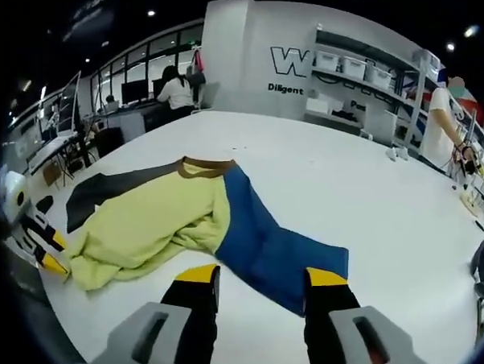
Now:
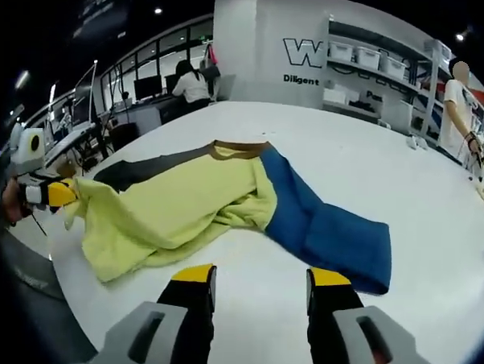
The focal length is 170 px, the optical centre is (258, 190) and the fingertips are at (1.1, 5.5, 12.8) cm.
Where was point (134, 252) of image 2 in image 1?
[104, 267]
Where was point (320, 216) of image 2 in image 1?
[273, 240]
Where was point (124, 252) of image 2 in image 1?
[96, 266]
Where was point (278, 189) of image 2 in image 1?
[234, 211]
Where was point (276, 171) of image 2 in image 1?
[236, 191]
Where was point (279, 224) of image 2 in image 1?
[230, 247]
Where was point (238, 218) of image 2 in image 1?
[191, 241]
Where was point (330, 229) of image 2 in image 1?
[282, 254]
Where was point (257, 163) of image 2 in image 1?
[219, 183]
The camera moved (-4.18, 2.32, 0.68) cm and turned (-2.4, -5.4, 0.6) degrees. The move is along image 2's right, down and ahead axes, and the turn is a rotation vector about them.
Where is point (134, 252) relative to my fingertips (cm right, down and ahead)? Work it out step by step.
In image 1: (104, 267)
Lens distortion: too large to triangulate
Depth by eye ≈ 15.7 cm
Right of the camera ≈ -15.2 cm
Down from the camera ≈ 7.6 cm
Offset = (right, down, depth) − fingertips = (-15.2, 7.6, 15.7) − (1.1, 5.5, 12.8) = (-16.3, 2.1, 2.9) cm
Would closing now pinch that exact spot? no
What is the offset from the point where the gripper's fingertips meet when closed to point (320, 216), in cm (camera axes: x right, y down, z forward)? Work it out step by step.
In image 1: (273, 240)
Lens distortion: too large to triangulate
Depth by eye ≈ 21.5 cm
Right of the camera ≈ 8.3 cm
Down from the camera ≈ 3.4 cm
Offset = (right, down, depth) − fingertips = (8.3, 3.4, 21.5) − (1.1, 5.5, 12.8) = (7.2, -2.1, 8.7) cm
Would closing now pinch that exact spot? no
